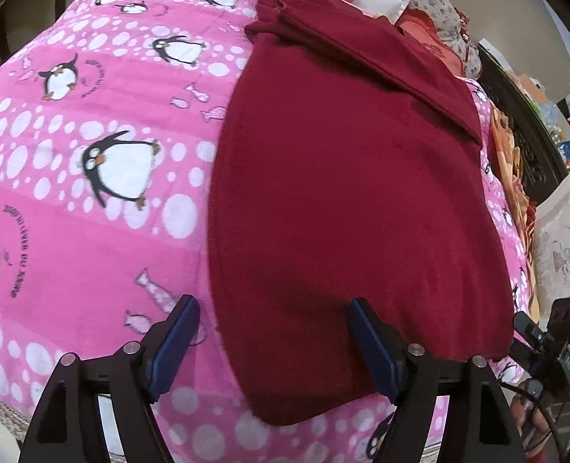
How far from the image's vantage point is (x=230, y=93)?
0.162 metres

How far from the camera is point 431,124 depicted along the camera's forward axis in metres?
0.239

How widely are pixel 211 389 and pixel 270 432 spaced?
0.041 meters

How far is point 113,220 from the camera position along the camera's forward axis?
0.104 metres

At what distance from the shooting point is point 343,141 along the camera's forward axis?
17.1cm

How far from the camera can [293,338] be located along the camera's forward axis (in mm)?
115

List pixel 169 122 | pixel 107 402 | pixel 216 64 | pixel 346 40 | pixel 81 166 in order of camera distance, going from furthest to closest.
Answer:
1. pixel 346 40
2. pixel 216 64
3. pixel 169 122
4. pixel 81 166
5. pixel 107 402

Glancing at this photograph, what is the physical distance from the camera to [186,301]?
99 mm

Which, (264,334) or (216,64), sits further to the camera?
(216,64)

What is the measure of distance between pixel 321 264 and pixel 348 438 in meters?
0.114

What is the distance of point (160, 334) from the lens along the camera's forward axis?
0.077 meters

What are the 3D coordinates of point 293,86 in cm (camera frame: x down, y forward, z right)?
(-12.0, 17.5, 0.8)

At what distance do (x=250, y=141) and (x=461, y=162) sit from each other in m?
0.270

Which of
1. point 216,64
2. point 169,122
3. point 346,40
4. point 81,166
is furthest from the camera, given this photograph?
point 346,40

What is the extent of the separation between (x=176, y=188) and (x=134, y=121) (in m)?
0.061

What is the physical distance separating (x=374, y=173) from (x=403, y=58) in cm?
22.1

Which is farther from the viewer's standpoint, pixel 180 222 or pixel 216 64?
pixel 216 64

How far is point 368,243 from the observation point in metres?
0.151

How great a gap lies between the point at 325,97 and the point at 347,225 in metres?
0.117

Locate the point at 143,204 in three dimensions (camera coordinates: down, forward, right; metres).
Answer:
(-0.015, 0.114, -0.076)

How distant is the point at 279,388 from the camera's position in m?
0.104

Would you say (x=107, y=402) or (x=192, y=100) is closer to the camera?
(x=107, y=402)

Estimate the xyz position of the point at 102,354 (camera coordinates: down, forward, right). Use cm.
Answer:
(5.9, 8.0, -8.8)
